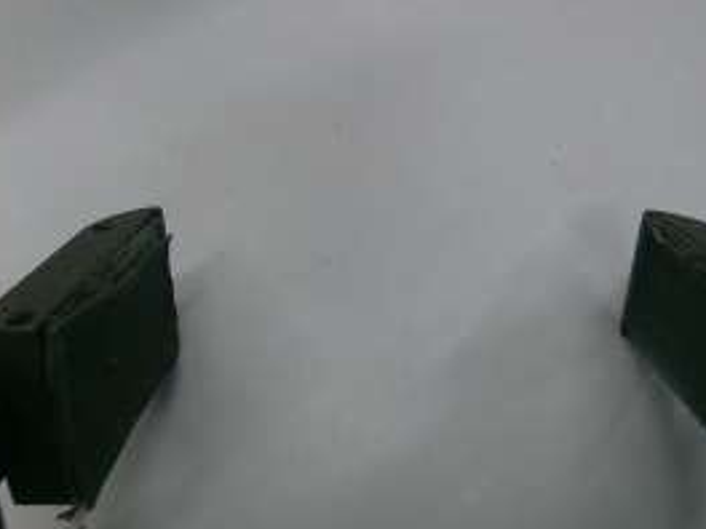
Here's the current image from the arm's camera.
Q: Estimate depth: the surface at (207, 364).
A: 101 mm.
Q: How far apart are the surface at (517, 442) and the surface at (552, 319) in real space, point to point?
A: 23 mm.
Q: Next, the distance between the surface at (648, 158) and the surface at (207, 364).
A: 96 mm.
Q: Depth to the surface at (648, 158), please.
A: 118 mm.
